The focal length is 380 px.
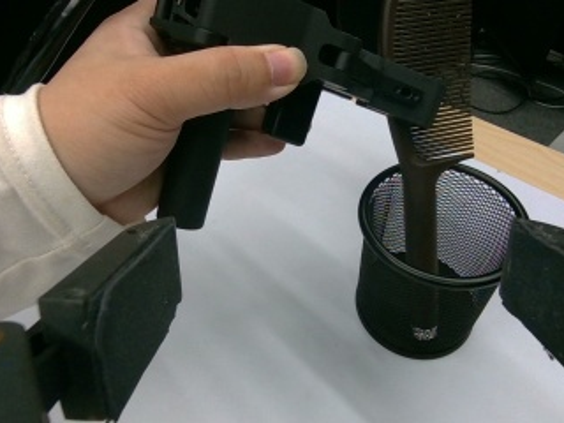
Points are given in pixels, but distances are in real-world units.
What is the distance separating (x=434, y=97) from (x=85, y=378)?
0.560 feet

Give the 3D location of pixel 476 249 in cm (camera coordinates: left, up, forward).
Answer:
(-12.5, -2.4, 23.7)

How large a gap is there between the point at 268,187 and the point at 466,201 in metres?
0.187

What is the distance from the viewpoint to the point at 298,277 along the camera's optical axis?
0.296 meters

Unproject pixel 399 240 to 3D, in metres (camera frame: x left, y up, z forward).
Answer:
(-0.085, -0.021, 0.271)

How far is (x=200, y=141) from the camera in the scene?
0.174 metres

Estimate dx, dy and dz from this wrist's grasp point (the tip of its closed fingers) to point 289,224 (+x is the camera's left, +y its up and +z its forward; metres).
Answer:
(0.008, -0.005, 0.221)

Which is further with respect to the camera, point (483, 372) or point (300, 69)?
point (483, 372)

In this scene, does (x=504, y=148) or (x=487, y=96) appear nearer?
(x=504, y=148)

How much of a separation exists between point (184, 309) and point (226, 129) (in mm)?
160

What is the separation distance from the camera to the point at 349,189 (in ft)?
1.164

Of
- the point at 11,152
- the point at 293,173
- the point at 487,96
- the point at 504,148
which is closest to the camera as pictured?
the point at 11,152

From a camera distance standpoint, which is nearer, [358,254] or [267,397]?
[267,397]

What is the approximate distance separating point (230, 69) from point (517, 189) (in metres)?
0.311

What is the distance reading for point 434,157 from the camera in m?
0.195

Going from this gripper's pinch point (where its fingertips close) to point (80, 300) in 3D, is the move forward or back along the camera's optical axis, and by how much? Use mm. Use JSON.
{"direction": "back", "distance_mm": 53}

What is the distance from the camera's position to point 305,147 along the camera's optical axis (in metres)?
0.402

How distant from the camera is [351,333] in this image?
26.2 centimetres

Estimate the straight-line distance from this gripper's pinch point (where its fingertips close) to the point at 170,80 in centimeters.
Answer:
7.6

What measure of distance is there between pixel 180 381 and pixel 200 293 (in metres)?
0.065

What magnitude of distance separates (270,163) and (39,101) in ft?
0.855

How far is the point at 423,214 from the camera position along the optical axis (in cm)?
21.0

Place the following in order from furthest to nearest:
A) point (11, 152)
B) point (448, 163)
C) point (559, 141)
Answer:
point (559, 141), point (448, 163), point (11, 152)

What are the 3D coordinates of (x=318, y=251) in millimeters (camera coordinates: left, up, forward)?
(-30, -32, 310)

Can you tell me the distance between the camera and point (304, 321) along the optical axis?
10.67 inches

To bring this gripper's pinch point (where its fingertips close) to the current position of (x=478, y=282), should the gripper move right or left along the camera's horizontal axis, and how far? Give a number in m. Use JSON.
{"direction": "right", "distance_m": 0.075}

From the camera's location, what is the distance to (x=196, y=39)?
5.36 inches
